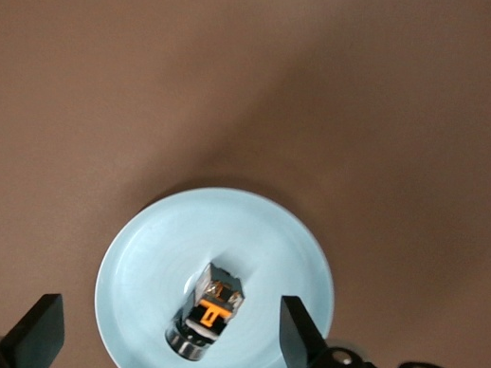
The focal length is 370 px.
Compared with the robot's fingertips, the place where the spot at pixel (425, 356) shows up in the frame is lower.
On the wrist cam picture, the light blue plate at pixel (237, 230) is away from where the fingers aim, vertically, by 10 mm up.
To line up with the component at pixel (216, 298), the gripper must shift right.
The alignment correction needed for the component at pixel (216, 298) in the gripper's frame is 25 mm right and 33 mm down.
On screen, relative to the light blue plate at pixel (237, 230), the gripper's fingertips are lower.
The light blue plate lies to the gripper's right.
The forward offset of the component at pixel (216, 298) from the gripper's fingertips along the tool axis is 95 mm.
